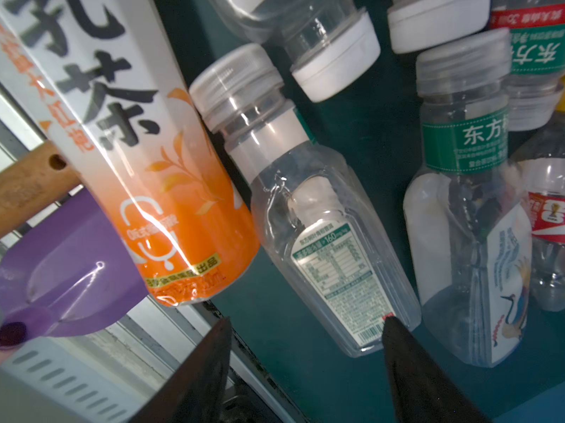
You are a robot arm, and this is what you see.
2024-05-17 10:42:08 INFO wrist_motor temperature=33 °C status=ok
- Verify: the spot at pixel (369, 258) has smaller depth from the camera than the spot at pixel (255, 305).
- yes
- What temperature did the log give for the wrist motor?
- The log gave the wrist motor temperature as 33 °C.
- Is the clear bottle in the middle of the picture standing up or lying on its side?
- Lying on its side
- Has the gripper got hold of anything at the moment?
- No, its dark fingers are open and don't appear to be gripping anything.
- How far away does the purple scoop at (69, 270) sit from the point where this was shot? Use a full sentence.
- The range from the camera to the purple scoop at (69, 270) is 14.3 cm.
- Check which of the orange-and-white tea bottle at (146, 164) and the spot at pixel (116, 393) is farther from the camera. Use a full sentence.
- Of the orange-and-white tea bottle at (146, 164) and the spot at pixel (116, 393), the more remote from the camera is the spot at pixel (116, 393).
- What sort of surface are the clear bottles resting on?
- They are lying on a dark green-blue surface.
